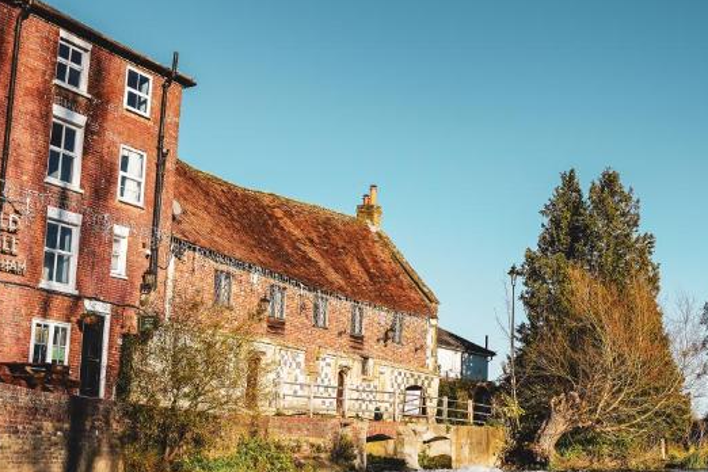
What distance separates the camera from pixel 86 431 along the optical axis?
70.8 feet

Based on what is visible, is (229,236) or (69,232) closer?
(69,232)

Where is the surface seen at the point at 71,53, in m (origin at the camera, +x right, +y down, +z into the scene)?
(-7.73, -5.02, 28.49)

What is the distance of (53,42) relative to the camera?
27788 mm

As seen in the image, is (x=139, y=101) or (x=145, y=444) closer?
(x=145, y=444)

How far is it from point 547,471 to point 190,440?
64.5 feet

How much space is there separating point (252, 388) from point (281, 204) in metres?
15.7

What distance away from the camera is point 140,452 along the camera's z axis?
2393 centimetres

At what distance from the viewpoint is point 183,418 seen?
25014mm

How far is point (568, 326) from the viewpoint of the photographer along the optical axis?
43.4 meters

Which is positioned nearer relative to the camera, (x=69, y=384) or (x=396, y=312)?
(x=69, y=384)

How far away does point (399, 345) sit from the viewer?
44662 mm

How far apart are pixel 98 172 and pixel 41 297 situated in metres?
4.17

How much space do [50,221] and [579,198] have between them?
3145 cm

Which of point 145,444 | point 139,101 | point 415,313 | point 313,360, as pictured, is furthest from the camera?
point 415,313

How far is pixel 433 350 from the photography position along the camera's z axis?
1872 inches

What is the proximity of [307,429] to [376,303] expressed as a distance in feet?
41.5

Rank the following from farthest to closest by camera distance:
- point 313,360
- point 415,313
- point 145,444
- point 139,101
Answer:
point 415,313 → point 313,360 → point 139,101 → point 145,444

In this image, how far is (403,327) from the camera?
45.1 metres

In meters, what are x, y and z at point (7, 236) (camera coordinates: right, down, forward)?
(-8.50, 0.06, 25.43)

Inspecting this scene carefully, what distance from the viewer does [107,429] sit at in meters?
22.5

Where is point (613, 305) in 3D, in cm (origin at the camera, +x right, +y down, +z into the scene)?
(1168, 314, 4256)

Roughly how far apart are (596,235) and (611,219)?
1180mm
